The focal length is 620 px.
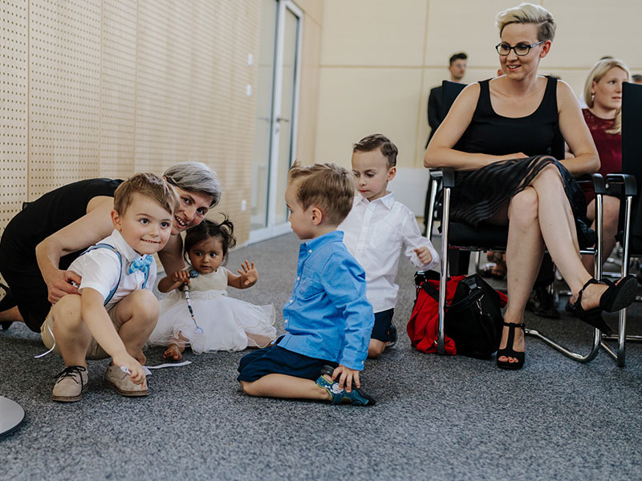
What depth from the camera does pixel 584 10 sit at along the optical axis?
19.8 feet

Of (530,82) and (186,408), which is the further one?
(530,82)

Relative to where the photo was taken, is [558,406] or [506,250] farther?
[506,250]

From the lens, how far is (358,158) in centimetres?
206

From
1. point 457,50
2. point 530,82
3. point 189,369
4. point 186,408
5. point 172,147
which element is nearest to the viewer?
point 186,408

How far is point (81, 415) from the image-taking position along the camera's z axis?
4.74ft

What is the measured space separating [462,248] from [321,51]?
503 cm

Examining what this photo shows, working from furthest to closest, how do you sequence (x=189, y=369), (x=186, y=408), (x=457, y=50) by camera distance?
(x=457, y=50) → (x=189, y=369) → (x=186, y=408)

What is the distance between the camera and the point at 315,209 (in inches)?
61.3

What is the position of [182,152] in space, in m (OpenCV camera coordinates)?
(-0.83, -0.53, 3.72)

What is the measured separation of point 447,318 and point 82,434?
49.1 inches

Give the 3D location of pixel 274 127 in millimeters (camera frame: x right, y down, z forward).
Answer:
(-422, -1013, 5559)

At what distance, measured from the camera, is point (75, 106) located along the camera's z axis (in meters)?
2.68

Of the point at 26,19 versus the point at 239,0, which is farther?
the point at 239,0

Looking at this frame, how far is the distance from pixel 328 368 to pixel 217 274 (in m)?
0.72

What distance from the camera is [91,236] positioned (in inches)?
66.5

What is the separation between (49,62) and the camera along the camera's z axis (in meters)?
2.48

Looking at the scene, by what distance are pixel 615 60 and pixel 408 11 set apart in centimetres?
345

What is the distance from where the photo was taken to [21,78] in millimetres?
2322

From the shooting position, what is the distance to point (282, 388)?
1604 mm

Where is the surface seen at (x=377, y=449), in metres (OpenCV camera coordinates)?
(0.12, 0.45, 1.34)

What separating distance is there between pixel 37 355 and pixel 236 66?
303cm

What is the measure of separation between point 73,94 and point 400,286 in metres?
1.97
